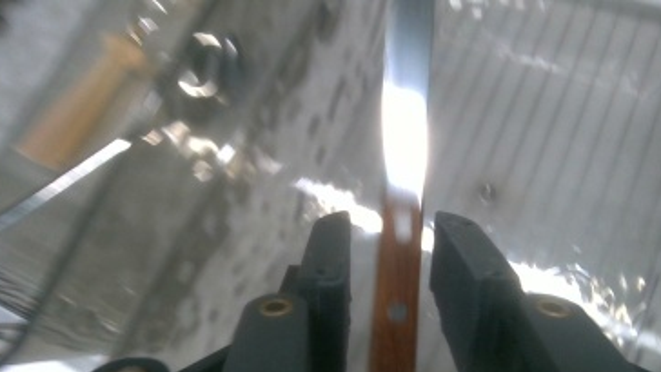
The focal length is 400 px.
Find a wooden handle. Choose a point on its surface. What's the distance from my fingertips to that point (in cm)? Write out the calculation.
Where the fingertips would meet: at (388, 248), depth ≈ 11.2 cm
Wooden handle: at (57, 137), depth ≈ 20.8 cm
Ahead = object depth − fingertip depth = 20.8 − 11.2 = 9.6 cm
Right of the fingertips ≈ -16.8 cm
Down from the fingertips ≈ -5.2 cm
Straight-line distance = √(ahead² + right² + down²) = √(9.6² + (-16.8)² + (-5.2)²) = 20.0 cm
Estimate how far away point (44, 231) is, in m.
0.21
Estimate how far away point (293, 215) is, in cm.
18.9
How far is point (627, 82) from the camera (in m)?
0.19
